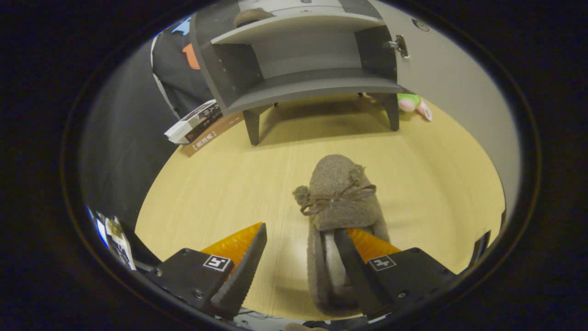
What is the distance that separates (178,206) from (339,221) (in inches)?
14.45

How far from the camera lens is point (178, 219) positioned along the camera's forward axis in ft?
0.814

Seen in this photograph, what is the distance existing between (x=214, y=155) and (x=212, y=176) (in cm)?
10.2

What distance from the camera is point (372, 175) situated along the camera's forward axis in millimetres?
236

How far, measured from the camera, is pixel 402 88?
186mm

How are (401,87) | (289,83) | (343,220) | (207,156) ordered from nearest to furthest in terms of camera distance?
(343,220) → (401,87) → (289,83) → (207,156)

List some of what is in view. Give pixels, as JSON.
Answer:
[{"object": "fuzzy brown slipper", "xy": [337, 184]}, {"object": "grey shoe cabinet", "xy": [303, 59]}]

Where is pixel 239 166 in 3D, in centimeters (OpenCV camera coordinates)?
(-13.6, -1.3, 32.8)

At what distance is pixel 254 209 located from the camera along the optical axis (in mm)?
236

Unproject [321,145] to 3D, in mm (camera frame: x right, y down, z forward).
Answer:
(51, -67, 322)

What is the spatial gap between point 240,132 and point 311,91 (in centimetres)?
31.2

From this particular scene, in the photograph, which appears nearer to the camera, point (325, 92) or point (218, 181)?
point (325, 92)

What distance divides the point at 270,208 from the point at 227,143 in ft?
0.986

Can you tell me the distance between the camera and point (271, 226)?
208mm

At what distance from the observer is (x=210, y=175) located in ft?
1.083

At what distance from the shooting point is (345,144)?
0.309m

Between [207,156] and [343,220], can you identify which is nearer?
[343,220]

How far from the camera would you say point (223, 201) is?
0.262 meters
